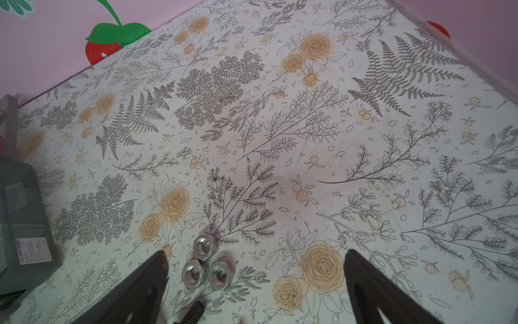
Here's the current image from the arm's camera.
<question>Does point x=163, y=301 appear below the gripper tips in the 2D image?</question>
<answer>Yes</answer>
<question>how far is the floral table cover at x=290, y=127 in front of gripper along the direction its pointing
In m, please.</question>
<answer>~0.163 m</answer>
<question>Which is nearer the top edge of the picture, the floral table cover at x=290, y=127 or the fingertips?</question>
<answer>The floral table cover at x=290, y=127</answer>
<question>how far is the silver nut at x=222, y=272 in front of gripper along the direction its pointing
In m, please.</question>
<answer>~0.059 m</answer>
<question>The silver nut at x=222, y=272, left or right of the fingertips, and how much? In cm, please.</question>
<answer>Left by 3.7 cm</answer>
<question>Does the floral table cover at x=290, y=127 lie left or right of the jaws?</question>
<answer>Right</answer>
